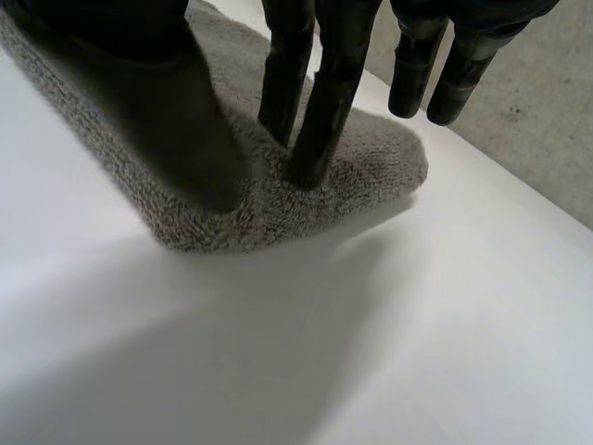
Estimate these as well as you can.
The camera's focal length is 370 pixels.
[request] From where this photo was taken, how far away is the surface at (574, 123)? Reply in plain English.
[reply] The depth of the surface at (574, 123) is 516 mm.
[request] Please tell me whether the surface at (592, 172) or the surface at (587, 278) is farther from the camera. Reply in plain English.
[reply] Of the two, the surface at (592, 172) and the surface at (587, 278), the farther is the surface at (592, 172).
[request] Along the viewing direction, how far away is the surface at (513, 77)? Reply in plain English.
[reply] The image puts the surface at (513, 77) at a depth of 550 mm.
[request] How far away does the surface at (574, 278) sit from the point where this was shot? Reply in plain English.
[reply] The camera is separated from the surface at (574, 278) by 412 mm.
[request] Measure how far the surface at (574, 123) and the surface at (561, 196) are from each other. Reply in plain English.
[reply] Taking depth into account, the surface at (574, 123) and the surface at (561, 196) are 104 mm apart.
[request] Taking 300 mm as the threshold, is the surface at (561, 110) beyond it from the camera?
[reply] Yes
